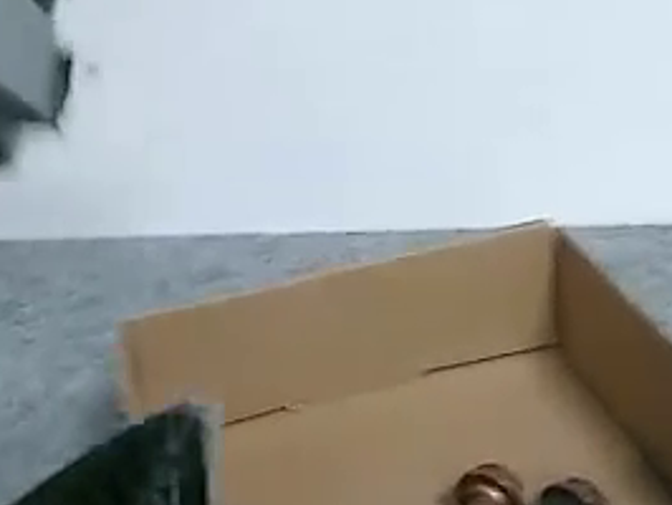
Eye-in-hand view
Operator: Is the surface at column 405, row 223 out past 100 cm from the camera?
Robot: no
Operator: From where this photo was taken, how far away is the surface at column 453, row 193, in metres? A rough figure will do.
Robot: 0.49 m
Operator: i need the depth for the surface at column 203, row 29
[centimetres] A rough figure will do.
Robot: 47 cm
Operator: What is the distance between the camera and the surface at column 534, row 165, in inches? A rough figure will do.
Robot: 19 in
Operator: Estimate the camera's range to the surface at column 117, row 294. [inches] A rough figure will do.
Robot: 19 in
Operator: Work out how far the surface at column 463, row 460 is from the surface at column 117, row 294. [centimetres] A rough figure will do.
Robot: 18 cm
